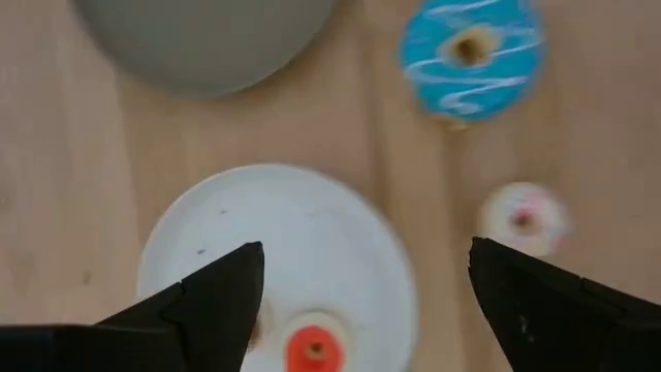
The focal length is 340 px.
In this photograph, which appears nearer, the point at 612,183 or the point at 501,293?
the point at 501,293

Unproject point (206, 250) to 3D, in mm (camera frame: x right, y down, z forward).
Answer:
(-95, 46, 249)

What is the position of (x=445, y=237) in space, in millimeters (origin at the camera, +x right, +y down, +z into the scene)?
(78, 33, 233)

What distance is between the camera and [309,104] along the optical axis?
236mm

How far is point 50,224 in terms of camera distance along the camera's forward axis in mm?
267

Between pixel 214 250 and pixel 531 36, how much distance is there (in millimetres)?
250

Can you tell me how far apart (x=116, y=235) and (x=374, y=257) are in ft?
0.66

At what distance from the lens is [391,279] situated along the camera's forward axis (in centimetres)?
22.5

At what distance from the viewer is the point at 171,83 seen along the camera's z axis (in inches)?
9.61

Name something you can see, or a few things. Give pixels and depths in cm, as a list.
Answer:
- tiny red donut [313, 349]: 23.7 cm
- blue donut [470, 52]: 19.9 cm
- white plate [279, 248]: 24.3 cm
- tiny whitish-pink donut [524, 219]: 21.8 cm

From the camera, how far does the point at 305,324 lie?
24.0cm

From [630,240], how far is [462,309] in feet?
0.39

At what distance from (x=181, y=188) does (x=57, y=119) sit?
116mm

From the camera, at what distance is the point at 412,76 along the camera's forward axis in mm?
203

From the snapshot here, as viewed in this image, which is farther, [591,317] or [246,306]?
[246,306]

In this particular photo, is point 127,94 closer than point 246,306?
No

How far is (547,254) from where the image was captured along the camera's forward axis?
0.740ft

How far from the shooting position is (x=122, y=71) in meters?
0.25
